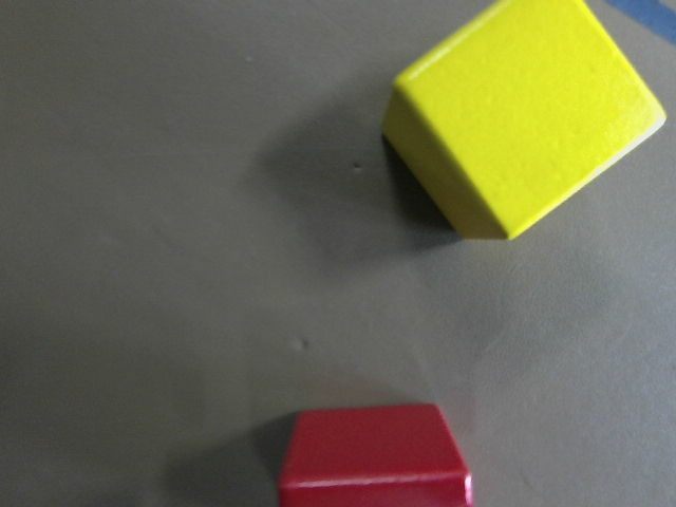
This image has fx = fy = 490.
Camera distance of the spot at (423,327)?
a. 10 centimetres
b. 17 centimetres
b. 17 centimetres
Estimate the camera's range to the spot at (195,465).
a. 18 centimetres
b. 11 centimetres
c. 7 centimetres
a. 18 centimetres
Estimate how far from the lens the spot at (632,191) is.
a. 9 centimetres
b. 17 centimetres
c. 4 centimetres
b. 17 centimetres
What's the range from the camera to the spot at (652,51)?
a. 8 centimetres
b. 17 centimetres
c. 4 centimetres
b. 17 centimetres
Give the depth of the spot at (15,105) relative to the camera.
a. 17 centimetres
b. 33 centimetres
a. 17 centimetres
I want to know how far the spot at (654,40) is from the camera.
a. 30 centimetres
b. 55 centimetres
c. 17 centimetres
c. 17 centimetres
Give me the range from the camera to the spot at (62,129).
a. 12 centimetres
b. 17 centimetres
b. 17 centimetres
